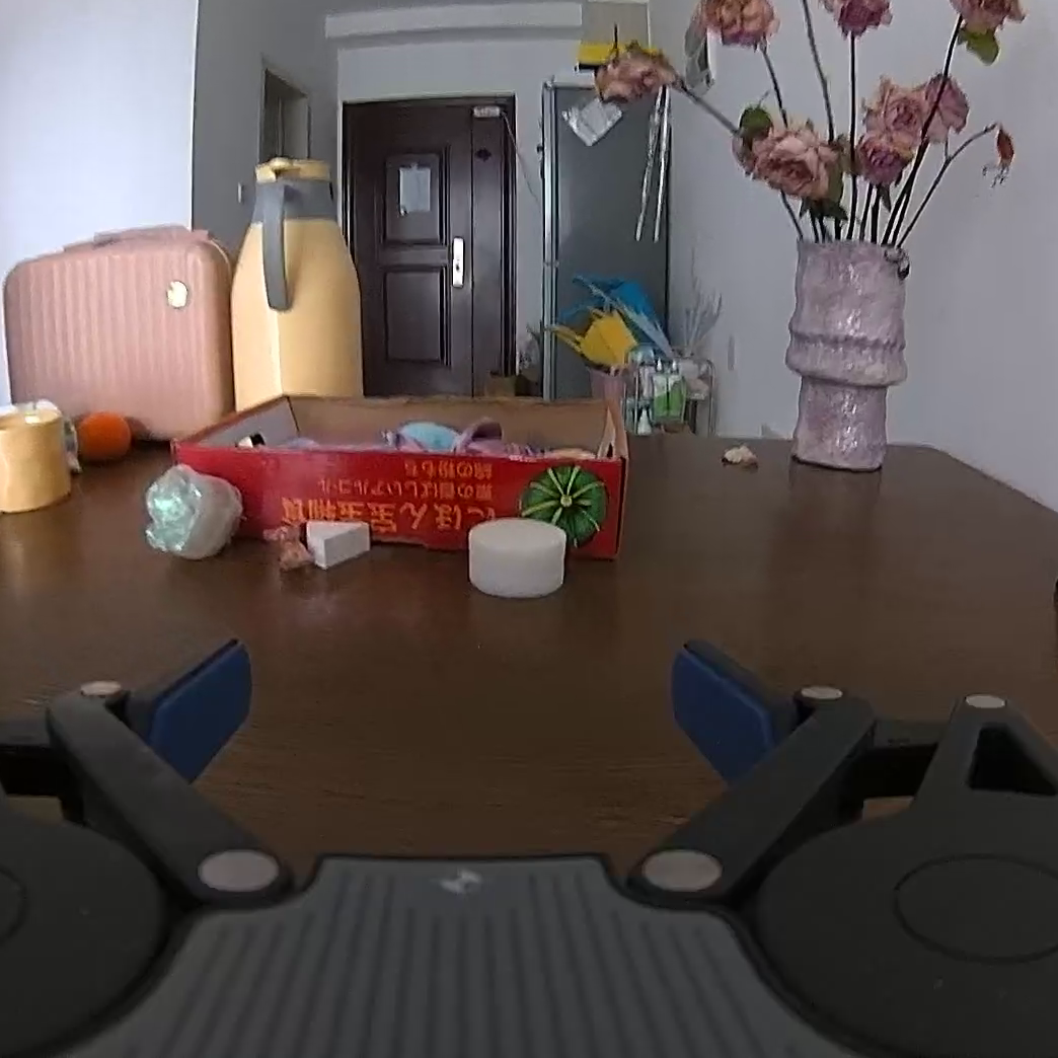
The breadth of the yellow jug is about 130 millimeters.
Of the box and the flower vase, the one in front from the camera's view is the box.
